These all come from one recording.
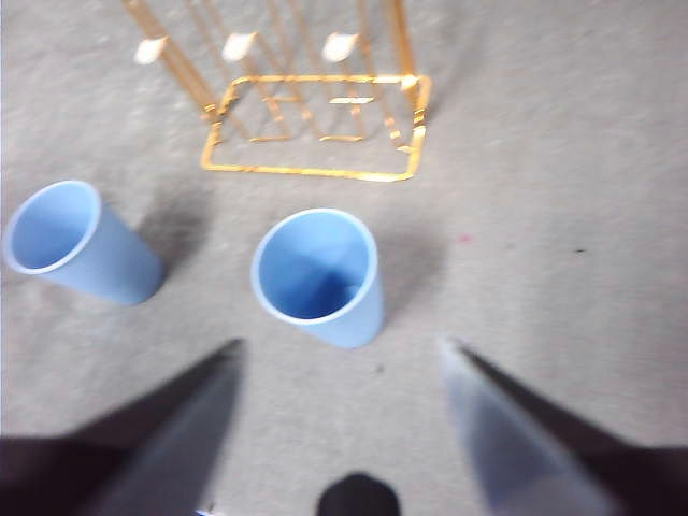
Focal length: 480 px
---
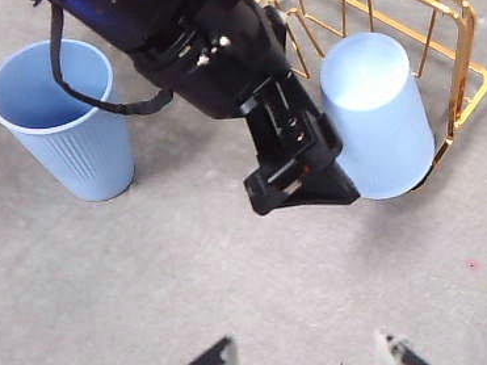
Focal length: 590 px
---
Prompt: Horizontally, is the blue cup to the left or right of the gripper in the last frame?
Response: right

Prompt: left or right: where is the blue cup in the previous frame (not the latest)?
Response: left

